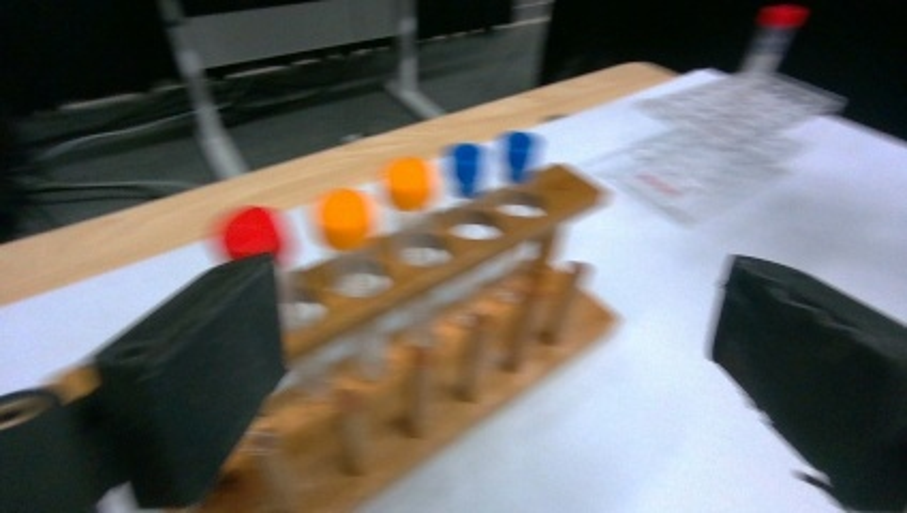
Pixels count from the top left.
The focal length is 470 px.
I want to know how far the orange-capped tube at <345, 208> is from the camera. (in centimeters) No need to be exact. Depth: 16 cm.
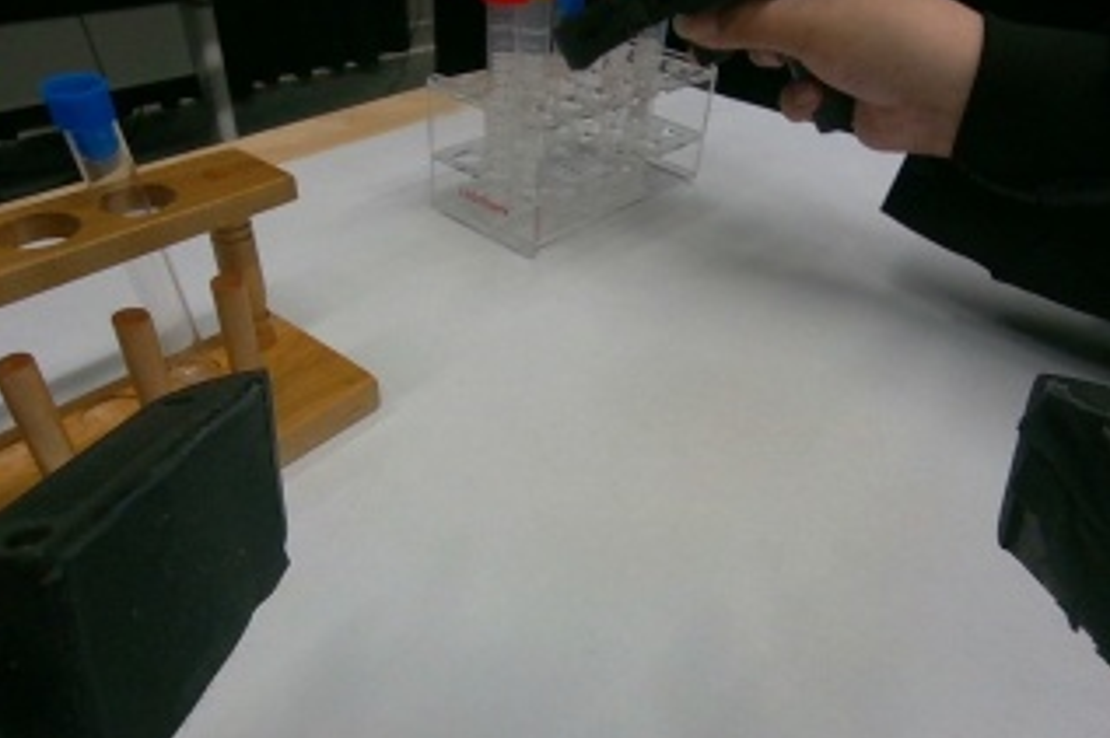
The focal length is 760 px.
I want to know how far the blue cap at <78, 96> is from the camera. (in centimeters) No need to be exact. Depth: 20 cm.
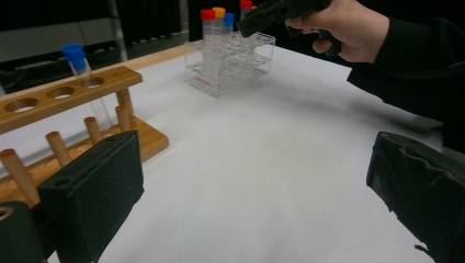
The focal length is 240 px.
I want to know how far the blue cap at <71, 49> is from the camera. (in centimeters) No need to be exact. Depth: 21 cm.
